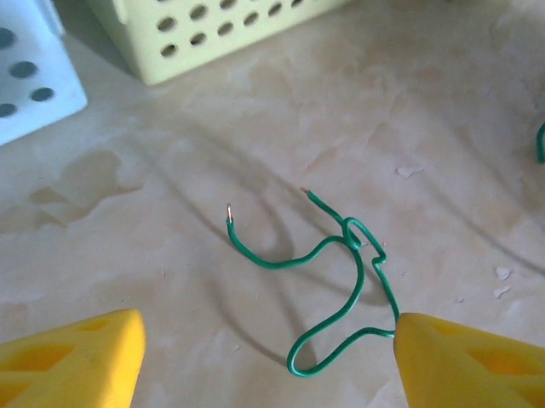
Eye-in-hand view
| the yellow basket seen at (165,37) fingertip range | 122 mm |
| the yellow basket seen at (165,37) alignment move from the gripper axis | left: 44 mm, up: 75 mm |
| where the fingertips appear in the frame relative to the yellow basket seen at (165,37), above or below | below |
